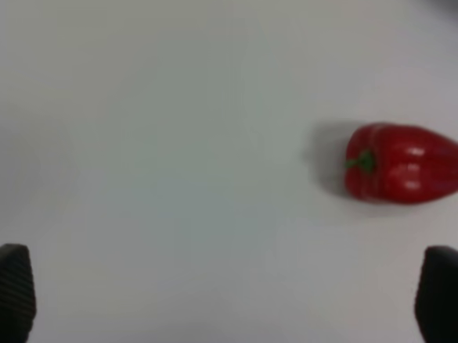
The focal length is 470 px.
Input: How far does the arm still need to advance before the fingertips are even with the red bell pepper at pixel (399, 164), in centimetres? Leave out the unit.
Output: 25
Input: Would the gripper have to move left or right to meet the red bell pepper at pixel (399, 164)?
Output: right
